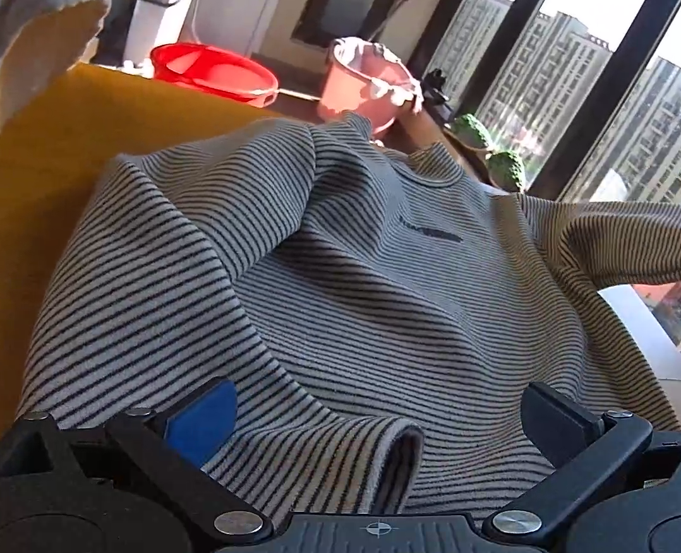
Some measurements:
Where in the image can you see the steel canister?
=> I can't tell, because I don't see any steel canister.
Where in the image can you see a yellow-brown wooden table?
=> (x=60, y=139)
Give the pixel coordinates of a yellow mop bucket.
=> The camera can't see the yellow mop bucket from here.
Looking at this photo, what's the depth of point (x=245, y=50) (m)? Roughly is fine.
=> Approximately 2.2 m.
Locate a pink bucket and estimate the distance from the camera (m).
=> (x=369, y=86), 1.8 m
